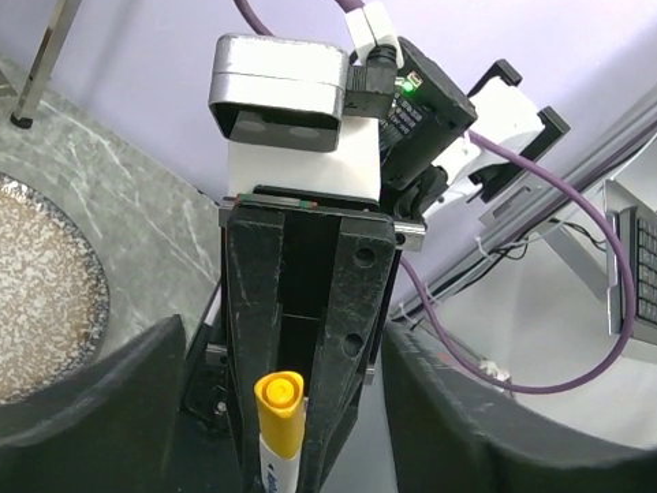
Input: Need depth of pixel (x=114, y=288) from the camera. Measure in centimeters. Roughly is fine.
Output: 54 centimeters
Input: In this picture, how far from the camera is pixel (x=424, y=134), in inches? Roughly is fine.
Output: 10 inches
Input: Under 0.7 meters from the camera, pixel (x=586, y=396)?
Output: no
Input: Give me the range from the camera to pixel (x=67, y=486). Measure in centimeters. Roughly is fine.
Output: 7 centimeters
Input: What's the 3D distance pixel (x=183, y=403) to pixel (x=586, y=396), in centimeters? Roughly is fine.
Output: 90 centimeters
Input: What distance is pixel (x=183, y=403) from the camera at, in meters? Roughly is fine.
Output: 0.49 meters
